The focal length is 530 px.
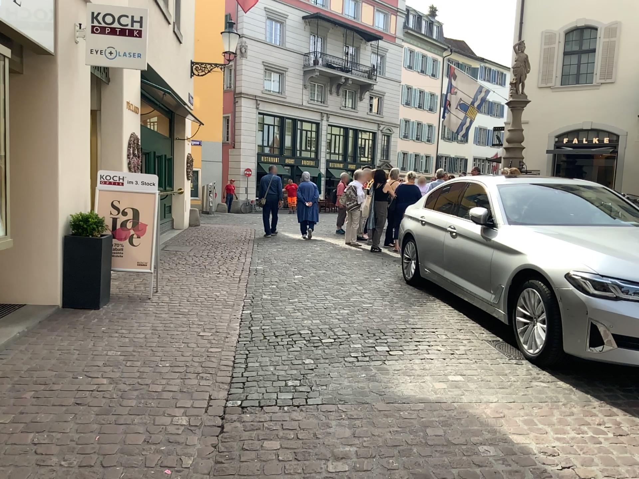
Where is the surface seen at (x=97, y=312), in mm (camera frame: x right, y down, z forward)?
(-2030, 675, 4969)

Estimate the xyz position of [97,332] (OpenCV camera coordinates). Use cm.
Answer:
(-178, 76, 436)

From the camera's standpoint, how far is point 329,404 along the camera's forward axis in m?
3.17

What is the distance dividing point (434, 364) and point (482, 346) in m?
0.64

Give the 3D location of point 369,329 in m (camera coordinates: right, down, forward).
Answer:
(0.49, 0.79, 4.68)

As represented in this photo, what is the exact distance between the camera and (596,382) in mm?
3463

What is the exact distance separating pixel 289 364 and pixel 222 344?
69 centimetres

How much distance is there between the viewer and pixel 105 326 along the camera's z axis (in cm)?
451

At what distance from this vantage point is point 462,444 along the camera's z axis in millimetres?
2703

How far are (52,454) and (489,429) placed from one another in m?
2.21

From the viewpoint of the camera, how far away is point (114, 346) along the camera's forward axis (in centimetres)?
402

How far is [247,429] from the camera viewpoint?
2.85 metres

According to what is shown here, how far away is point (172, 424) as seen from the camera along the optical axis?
288 centimetres

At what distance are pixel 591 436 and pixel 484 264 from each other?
2.11 metres

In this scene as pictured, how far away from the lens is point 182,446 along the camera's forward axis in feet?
8.71

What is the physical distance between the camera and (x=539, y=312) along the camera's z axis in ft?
12.6
